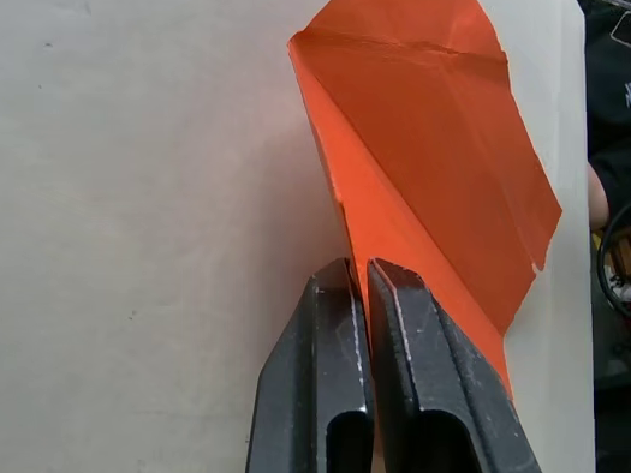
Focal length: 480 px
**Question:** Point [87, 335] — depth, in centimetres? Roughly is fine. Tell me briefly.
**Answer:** Point [87, 335] sits 9 centimetres from the camera.

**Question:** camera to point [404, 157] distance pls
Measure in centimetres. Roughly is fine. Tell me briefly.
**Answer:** Point [404, 157] appears at a camera distance of 14 centimetres.

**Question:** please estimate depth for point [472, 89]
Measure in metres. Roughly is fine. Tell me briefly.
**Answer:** The camera sees point [472, 89] at a depth of 0.16 metres.

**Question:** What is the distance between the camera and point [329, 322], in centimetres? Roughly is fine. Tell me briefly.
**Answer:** Along the camera's viewing axis, point [329, 322] is 7 centimetres out.

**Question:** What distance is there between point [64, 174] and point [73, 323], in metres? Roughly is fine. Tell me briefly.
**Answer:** distance from point [64, 174] to point [73, 323] is roughly 0.03 metres

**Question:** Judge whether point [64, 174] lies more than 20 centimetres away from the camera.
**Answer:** Nope

